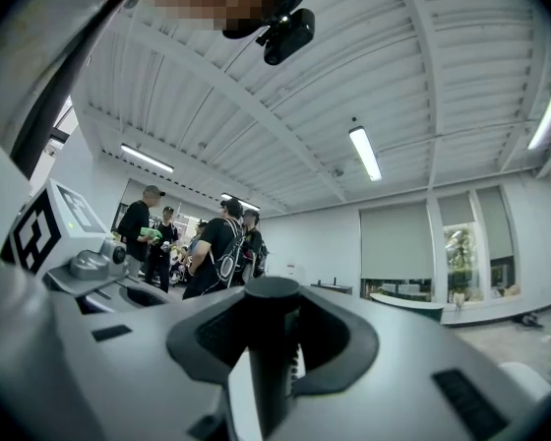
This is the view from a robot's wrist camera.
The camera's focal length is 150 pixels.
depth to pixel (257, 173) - 3.10 meters
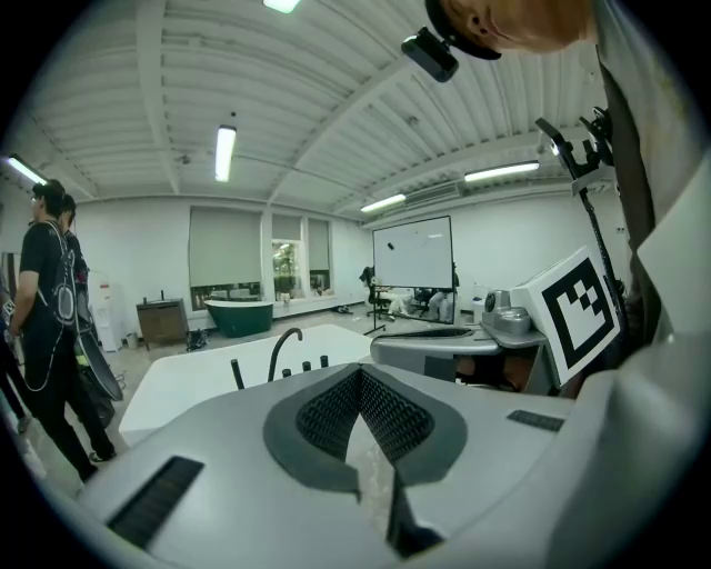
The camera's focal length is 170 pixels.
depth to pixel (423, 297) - 3.70 meters
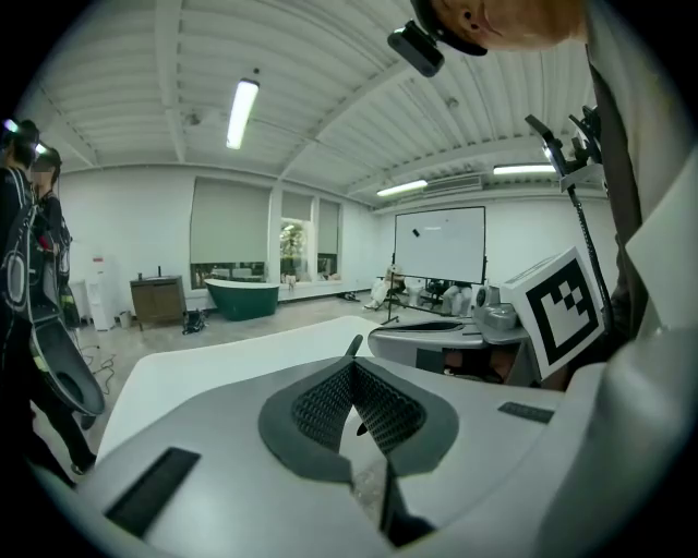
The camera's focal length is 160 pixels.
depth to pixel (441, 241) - 1.91 meters
